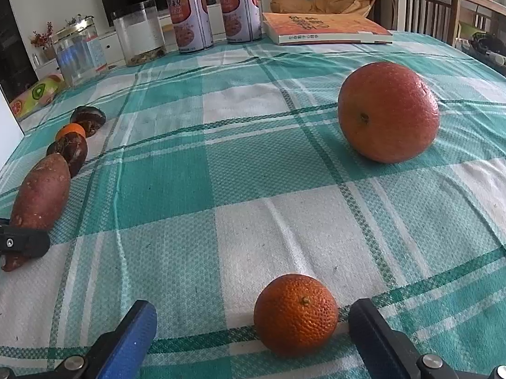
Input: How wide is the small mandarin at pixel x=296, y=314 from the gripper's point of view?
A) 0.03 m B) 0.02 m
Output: A
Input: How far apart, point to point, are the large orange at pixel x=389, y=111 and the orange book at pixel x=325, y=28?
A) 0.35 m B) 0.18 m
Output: A
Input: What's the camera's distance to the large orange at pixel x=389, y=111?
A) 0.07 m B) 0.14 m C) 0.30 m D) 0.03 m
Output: B
